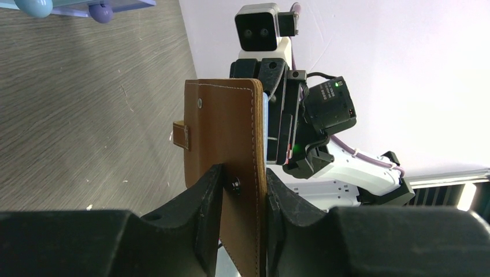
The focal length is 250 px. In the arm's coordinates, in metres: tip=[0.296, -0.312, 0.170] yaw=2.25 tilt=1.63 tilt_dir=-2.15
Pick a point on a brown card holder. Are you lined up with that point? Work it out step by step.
Brown card holder: pixel (218, 134)
Going straight down, the gripper lands at: (11, 206)
Offset right in the picture: about -0.026 m (as if seen from straight overhead; perspective puts the point's pixel right of the landing spot)
Offset up in the picture: about 0.002 m
Picture right, in the arm's axes = (cos(yaw), sin(yaw)) = (cos(2.25), sin(2.25)) = (-0.628, 0.778)
Picture up, in the arm's axes = (-sin(yaw), cos(yaw)) = (-0.778, -0.628)
Move = offset right * picture right + offset up * picture up = -0.026 * (-0.628, 0.778) + 0.002 * (-0.778, -0.628) = (0.015, -0.021) m
Goal = tip + move = (0.296, -0.312) + (0.015, -0.021) = (0.311, -0.333) m
Length of the move = sqrt(0.015^2 + (-0.021)^2) = 0.026 m
Lined up (within 0.02 m)? 0.026 >= 0.02, so no
